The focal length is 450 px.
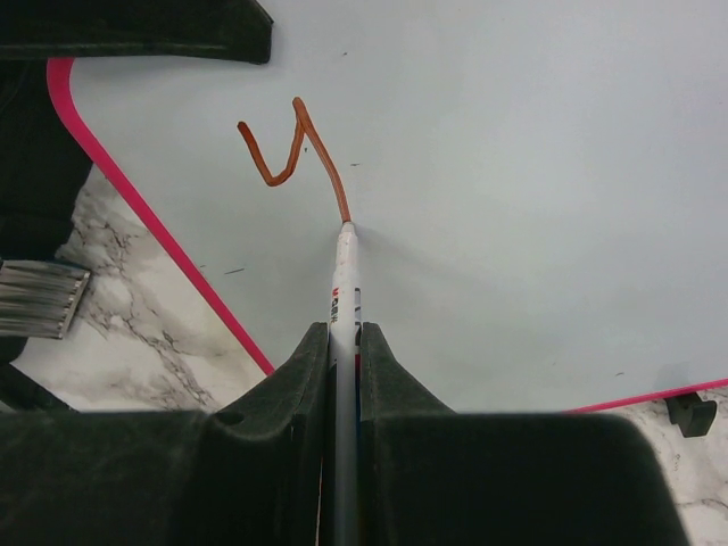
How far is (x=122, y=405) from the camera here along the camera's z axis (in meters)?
0.380

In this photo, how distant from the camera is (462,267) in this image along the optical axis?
19.9 centimetres

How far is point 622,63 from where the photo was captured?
14.4 centimetres

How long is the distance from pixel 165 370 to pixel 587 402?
0.322m

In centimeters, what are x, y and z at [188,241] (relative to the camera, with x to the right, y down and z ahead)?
(-7.4, -1.4, 18.3)

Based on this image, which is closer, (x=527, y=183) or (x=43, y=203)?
(x=527, y=183)

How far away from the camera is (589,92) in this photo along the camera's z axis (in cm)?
15.0

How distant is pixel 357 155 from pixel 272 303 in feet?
0.276

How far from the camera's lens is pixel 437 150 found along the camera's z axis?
0.161m

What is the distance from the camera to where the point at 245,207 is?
17.3cm

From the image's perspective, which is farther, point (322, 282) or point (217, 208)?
point (322, 282)

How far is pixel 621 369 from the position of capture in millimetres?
259

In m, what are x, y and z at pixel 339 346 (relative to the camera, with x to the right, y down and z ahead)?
(-0.008, 0.021, 0.132)

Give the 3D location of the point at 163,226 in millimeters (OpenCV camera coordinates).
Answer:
(-82, -19, 178)

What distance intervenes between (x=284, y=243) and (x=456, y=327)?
0.097 meters

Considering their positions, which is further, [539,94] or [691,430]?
[691,430]

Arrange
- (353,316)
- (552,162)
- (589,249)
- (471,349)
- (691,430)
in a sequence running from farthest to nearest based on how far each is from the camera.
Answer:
(691,430)
(471,349)
(589,249)
(552,162)
(353,316)

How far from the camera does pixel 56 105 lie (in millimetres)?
144

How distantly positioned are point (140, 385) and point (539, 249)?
0.340 m

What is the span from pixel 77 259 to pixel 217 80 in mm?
335

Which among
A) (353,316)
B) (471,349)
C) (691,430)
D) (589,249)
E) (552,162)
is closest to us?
(353,316)

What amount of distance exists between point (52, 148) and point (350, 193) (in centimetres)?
29.9

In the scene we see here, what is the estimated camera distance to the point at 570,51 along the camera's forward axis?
0.141m
